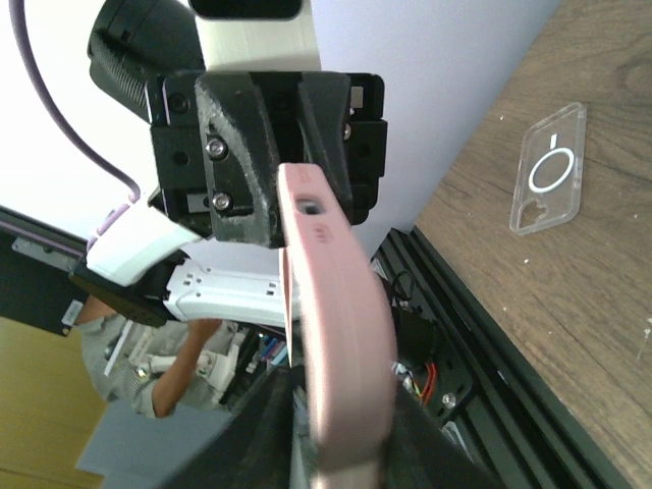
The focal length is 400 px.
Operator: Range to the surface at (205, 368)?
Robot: 135.3 cm.
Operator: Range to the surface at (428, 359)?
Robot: 46.9 cm.
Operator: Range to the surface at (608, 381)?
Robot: 29.1 cm.
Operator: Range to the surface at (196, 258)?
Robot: 75.3 cm.
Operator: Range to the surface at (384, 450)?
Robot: 6.4 cm.
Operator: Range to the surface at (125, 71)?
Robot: 21.8 cm.
